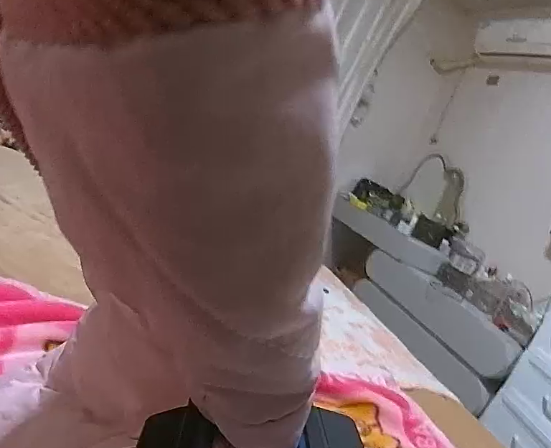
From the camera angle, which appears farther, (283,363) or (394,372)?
(394,372)

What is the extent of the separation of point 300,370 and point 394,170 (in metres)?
3.364

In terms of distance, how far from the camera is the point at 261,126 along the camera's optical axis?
2.14 inches

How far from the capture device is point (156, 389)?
96 mm

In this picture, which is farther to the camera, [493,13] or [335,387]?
[493,13]

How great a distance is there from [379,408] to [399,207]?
2486 millimetres

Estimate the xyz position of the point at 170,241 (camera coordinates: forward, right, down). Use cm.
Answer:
(6.0, -1.5, 0.2)

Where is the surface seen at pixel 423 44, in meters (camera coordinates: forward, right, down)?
(3.044, 1.129, -1.383)

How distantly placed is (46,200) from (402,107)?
2.703 m

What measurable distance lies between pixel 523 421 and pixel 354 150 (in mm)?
2201

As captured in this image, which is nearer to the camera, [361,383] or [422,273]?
[361,383]

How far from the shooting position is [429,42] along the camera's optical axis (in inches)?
120.08

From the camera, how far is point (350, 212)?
118.74 inches

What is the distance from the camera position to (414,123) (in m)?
3.215

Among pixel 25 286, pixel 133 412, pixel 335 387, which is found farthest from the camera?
pixel 335 387

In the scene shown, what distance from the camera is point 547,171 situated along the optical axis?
2.092 metres

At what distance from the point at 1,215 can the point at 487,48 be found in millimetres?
2948

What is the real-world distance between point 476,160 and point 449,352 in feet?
4.512

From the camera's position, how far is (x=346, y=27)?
2.793 metres

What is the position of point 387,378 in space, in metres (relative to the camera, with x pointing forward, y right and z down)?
(0.939, 0.260, 0.345)

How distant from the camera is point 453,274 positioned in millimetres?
2357

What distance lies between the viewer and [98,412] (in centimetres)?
11.1

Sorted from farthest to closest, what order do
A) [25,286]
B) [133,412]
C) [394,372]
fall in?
[394,372] > [25,286] > [133,412]
